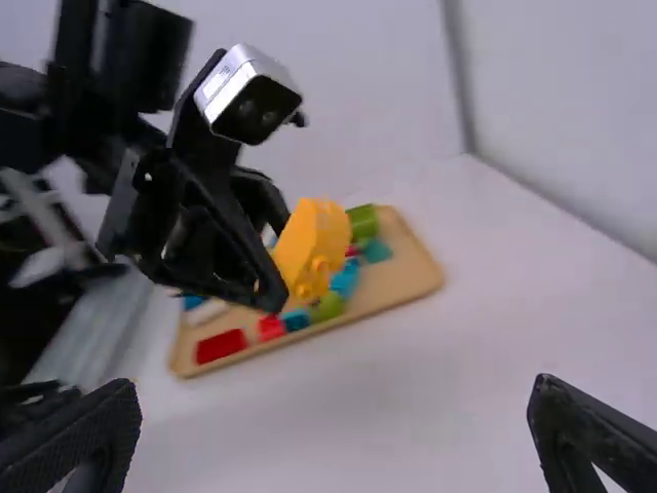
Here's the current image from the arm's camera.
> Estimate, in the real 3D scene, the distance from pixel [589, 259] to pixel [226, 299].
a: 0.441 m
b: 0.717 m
a
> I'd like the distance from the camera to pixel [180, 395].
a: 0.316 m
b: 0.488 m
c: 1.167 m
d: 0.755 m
b
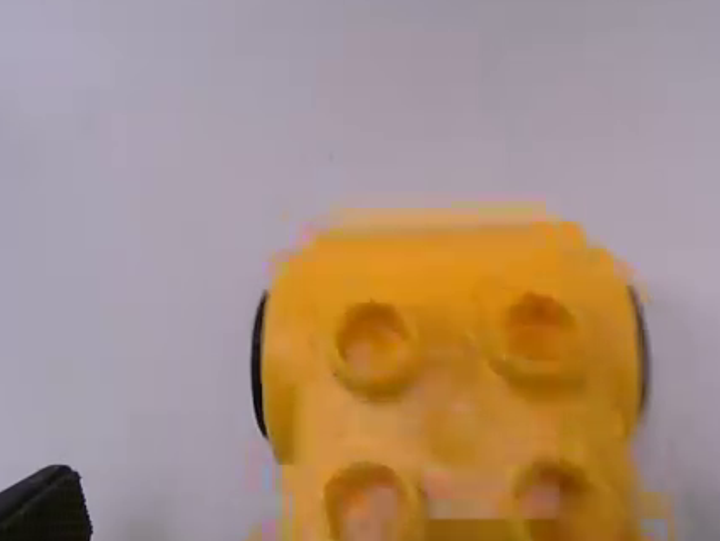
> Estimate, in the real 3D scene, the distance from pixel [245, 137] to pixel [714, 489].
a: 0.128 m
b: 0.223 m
a
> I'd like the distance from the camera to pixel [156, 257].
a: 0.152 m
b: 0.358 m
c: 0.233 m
a
